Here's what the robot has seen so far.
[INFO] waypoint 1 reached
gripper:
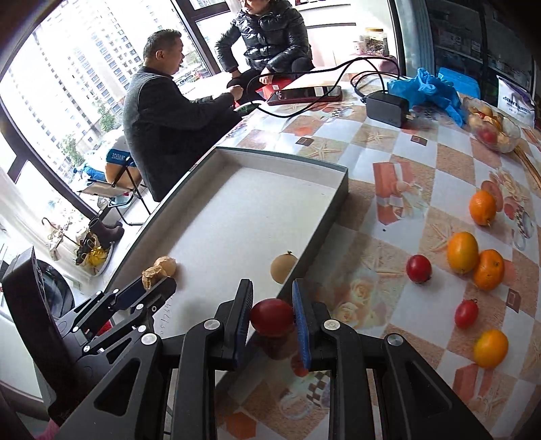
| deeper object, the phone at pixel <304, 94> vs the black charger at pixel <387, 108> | the phone |
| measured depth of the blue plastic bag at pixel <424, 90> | 8.9in |
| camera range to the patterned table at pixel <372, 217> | 7.6in |
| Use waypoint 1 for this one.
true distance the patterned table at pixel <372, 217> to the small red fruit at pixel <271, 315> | 5.9in |
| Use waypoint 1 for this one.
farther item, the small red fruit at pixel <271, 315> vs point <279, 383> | point <279, 383> |
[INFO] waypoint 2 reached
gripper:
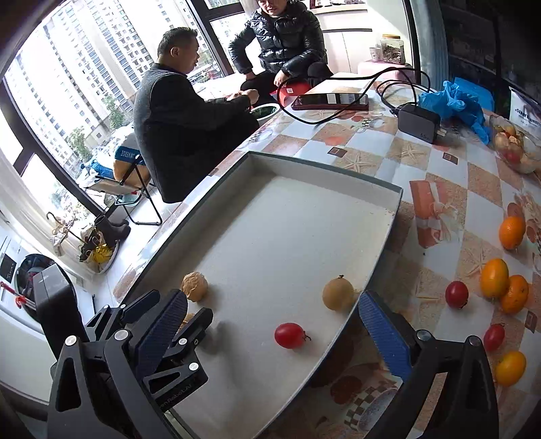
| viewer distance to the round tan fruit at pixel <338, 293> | 5.8in |
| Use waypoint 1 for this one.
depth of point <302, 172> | 9.5in |
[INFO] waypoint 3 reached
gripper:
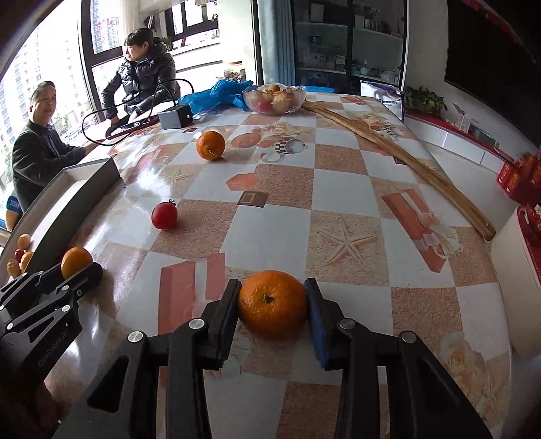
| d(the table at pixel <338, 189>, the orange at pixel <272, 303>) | 5.5in |
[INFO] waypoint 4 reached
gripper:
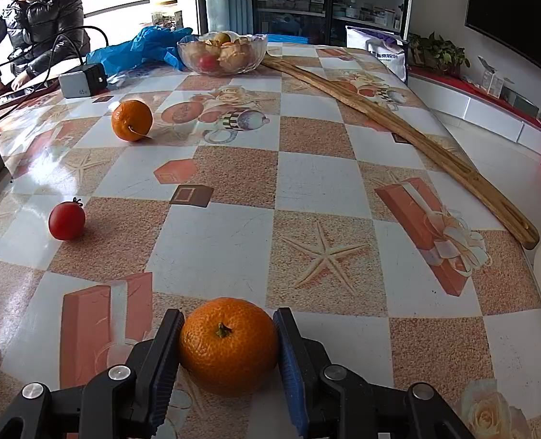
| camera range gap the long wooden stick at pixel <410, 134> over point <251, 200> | 2.5in |
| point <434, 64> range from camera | 60.7in |
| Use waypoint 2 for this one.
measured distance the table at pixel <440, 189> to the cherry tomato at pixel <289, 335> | 9.1in |
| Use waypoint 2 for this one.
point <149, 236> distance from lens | 49.0in |
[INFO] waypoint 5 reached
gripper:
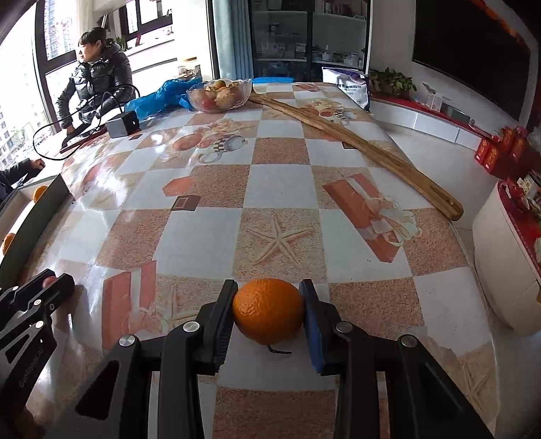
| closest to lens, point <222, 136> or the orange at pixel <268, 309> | the orange at pixel <268, 309> |
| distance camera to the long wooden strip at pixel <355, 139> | 9.5in |
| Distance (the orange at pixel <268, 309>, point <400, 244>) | 4.7in |
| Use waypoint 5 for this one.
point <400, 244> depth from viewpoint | 5.8in |
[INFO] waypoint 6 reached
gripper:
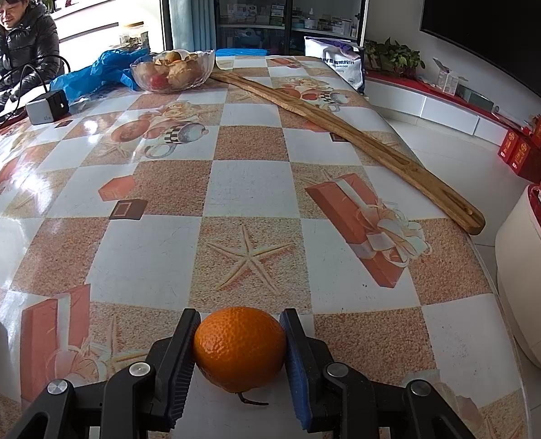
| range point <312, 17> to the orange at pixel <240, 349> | 75.4in |
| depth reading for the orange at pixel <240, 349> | 3.2in |
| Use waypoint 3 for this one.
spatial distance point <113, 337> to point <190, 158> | 9.0in |
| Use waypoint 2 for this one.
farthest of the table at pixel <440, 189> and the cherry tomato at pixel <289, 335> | the table |
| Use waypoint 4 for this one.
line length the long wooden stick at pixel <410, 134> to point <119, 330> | 10.7in |
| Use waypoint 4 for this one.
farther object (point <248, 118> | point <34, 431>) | point <248, 118> |
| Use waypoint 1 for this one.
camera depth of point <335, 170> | 8.1in |
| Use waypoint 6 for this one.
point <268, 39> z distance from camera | 60.0in |
